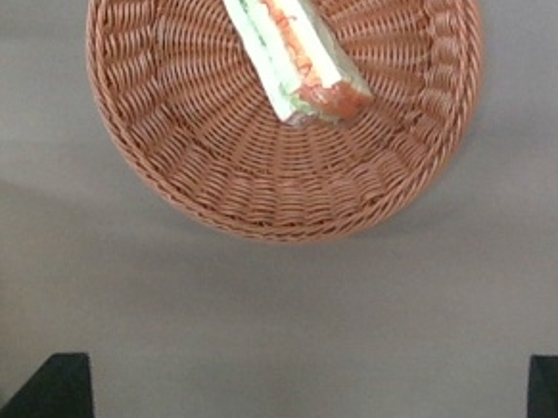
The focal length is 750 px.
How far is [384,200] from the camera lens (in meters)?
0.574

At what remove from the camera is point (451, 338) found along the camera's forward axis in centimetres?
65.7

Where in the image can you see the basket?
(165, 158)

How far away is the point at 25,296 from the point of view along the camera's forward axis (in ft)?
2.303

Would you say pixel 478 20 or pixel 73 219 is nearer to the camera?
pixel 478 20

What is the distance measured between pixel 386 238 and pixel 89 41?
28.6cm

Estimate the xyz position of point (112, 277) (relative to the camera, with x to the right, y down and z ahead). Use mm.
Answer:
(-144, 58, 684)

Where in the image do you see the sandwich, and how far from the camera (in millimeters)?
[290,37], 493 millimeters

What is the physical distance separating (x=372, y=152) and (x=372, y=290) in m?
0.130

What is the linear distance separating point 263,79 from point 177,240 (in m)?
0.214

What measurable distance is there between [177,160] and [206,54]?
0.087 m

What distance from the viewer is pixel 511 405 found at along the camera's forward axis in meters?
0.671

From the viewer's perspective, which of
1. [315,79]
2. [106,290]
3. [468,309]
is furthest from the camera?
[106,290]

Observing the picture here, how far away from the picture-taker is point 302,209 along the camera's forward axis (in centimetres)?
60.1

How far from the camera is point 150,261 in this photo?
67.4 cm

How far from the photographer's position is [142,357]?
70.6cm

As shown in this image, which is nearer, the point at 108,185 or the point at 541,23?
the point at 541,23

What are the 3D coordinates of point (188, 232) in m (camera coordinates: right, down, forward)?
(-0.076, 0.019, 0.660)

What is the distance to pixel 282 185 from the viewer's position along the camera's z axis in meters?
0.613
